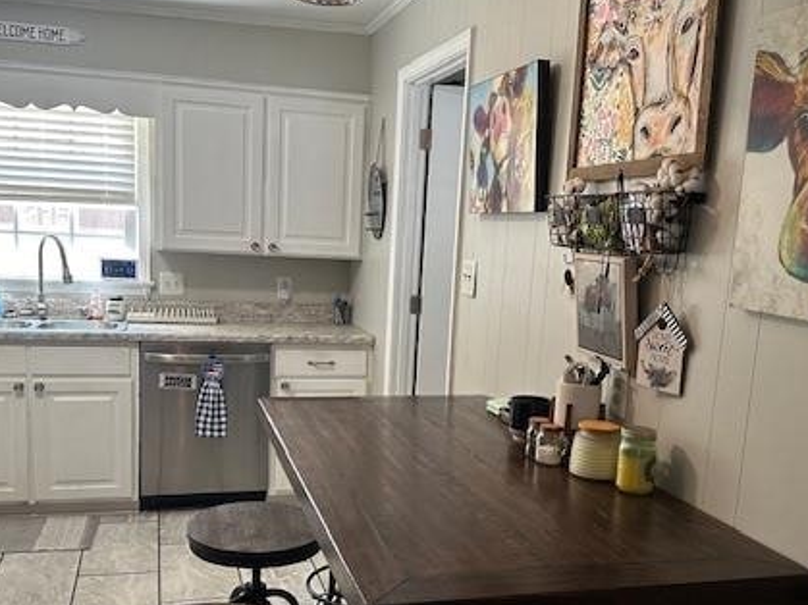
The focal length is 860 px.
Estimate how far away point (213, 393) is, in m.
4.137
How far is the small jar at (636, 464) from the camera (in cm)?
176.5
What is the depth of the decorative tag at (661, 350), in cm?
184.3
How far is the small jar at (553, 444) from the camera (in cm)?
196.0
